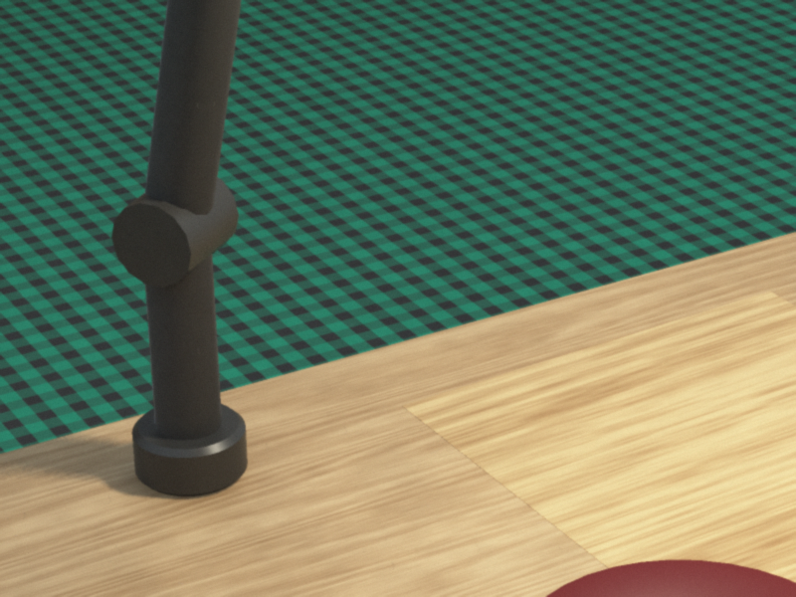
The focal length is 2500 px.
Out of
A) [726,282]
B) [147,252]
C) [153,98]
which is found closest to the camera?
[147,252]

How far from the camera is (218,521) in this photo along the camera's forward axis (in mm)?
1568

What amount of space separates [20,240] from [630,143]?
35.73 inches

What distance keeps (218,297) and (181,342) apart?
169.7cm

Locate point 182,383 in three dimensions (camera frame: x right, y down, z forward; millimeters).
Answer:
(-135, 53, 1572)

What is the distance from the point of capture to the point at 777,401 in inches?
66.60

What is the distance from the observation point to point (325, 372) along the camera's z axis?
174.1cm

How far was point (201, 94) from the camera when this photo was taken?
147.6cm

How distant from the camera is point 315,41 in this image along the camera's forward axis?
13.391ft

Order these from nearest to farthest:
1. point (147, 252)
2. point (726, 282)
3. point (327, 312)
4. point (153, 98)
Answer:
point (147, 252) < point (726, 282) < point (327, 312) < point (153, 98)

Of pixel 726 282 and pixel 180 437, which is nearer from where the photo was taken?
pixel 180 437

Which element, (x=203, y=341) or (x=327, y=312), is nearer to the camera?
(x=203, y=341)

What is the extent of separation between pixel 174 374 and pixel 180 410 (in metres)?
0.026

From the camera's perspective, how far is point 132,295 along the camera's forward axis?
3.263 m

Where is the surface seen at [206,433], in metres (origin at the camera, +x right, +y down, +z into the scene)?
(-0.122, 0.086, 1.593)

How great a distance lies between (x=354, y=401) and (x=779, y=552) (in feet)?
1.080

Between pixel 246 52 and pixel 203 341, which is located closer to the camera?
pixel 203 341

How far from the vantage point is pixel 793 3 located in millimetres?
4198

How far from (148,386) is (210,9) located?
1626 mm

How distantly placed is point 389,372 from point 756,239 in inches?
67.51

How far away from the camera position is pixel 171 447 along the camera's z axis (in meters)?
1.583

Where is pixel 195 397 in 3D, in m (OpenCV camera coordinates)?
(-0.128, 0.062, 1.578)

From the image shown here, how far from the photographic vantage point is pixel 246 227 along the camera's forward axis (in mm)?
3443
